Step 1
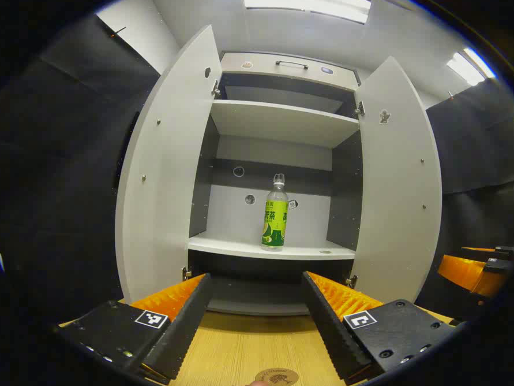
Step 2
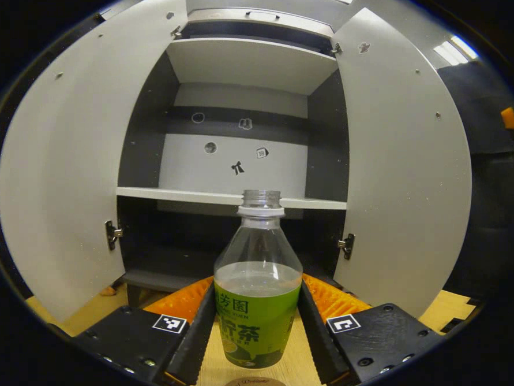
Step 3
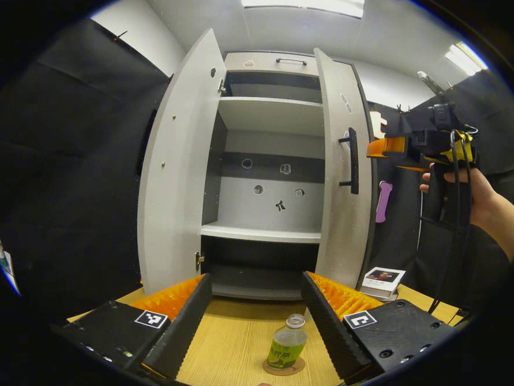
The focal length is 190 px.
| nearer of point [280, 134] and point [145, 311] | Point [145, 311] |
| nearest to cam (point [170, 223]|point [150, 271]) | Point [150, 271] |
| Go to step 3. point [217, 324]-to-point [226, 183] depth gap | 32 cm |
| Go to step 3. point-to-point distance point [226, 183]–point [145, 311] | 69 cm |
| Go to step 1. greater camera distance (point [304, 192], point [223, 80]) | Point [304, 192] |
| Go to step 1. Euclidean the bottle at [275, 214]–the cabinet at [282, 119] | 33 cm |
